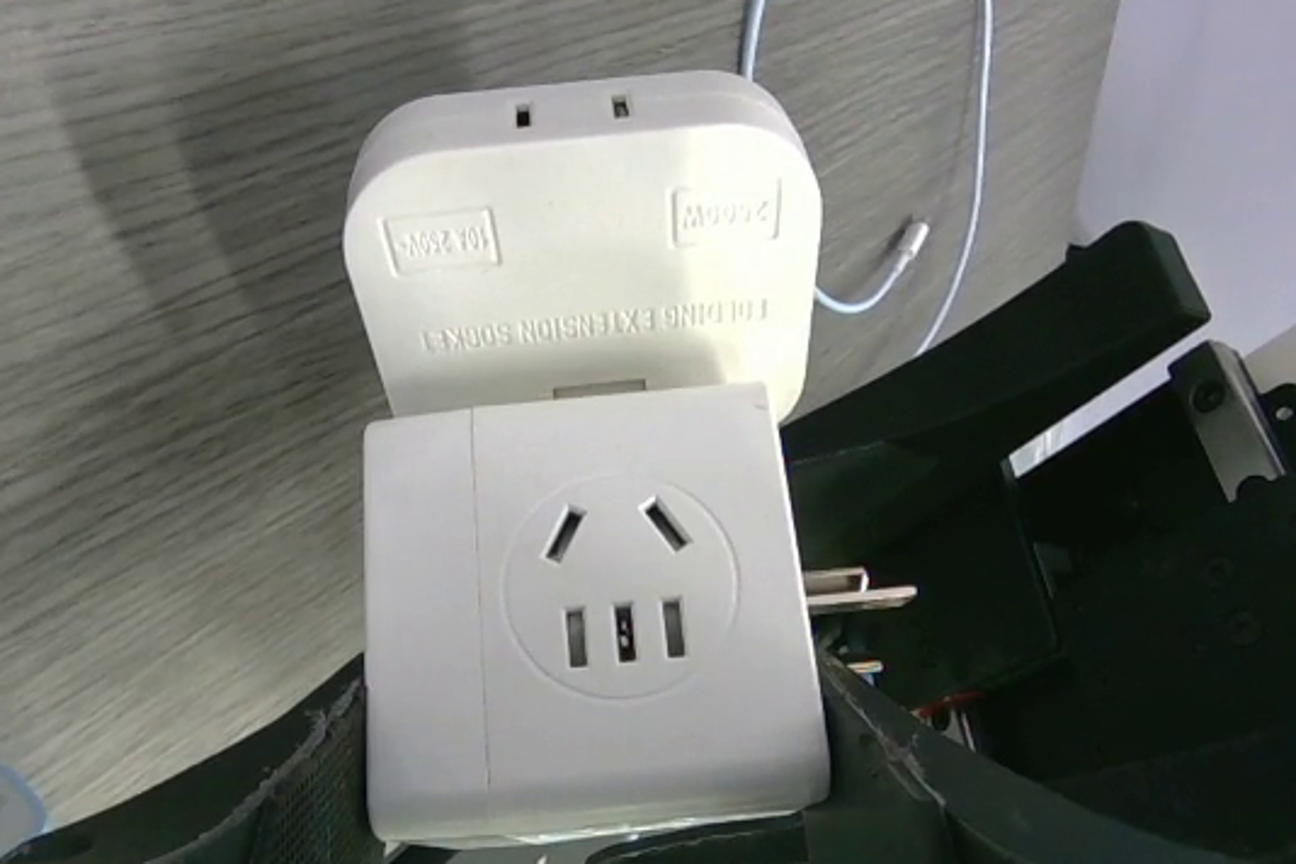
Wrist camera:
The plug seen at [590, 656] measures 5.7 centimeters across.
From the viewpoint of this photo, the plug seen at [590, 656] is 12.2 centimeters away.
